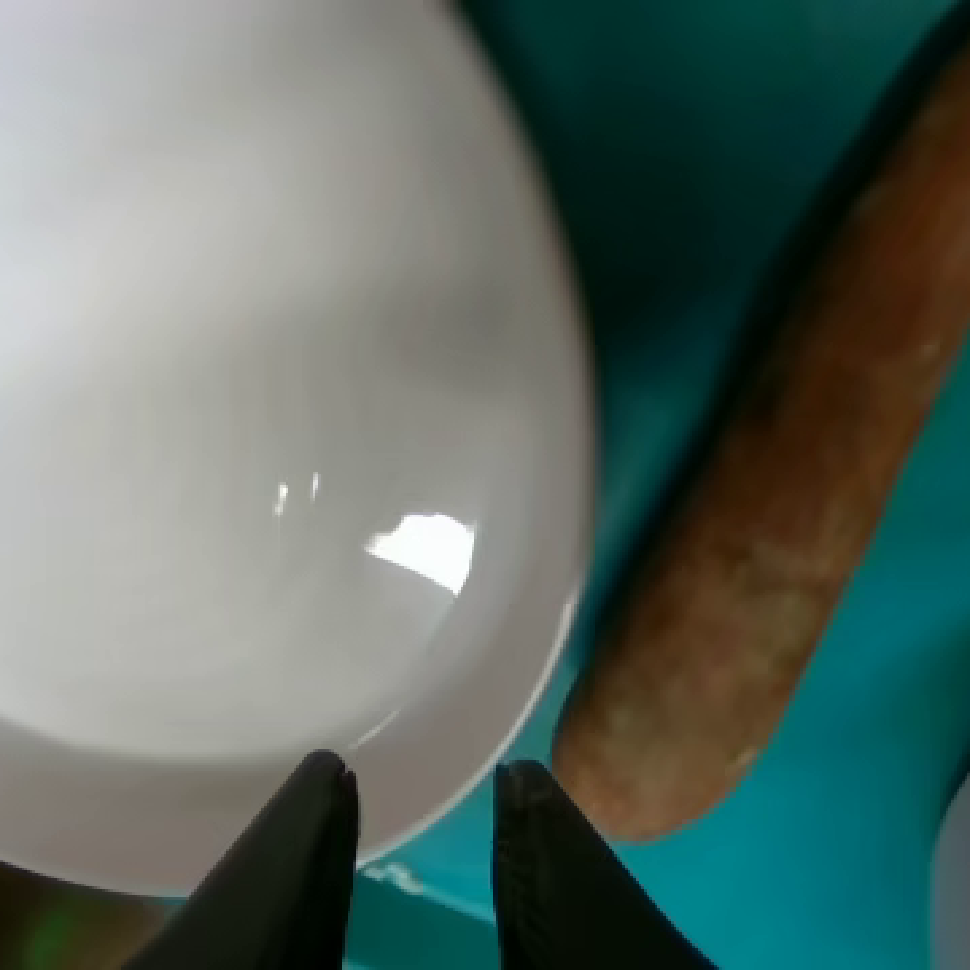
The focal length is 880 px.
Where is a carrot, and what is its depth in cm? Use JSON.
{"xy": [683, 691], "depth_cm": 11.8}
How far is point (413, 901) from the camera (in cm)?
18.9
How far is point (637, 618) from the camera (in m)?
0.12
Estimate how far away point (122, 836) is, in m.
0.17
